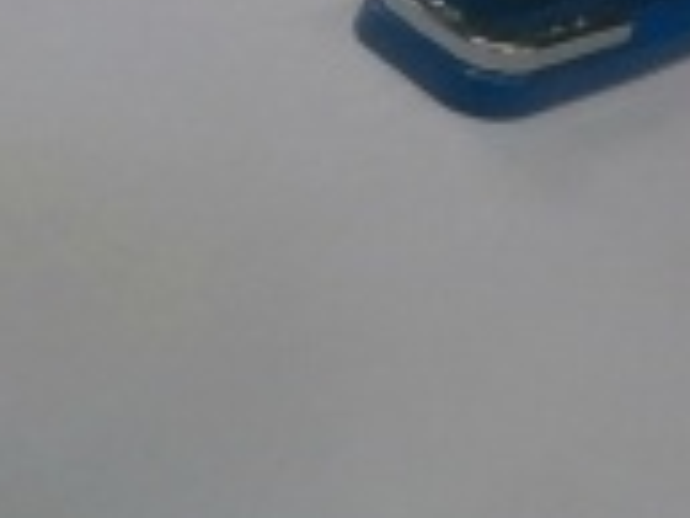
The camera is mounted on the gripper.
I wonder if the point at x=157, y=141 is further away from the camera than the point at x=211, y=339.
Yes

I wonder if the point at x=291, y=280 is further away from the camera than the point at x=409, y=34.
No

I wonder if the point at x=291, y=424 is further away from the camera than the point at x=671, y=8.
No

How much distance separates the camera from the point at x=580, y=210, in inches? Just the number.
10.0

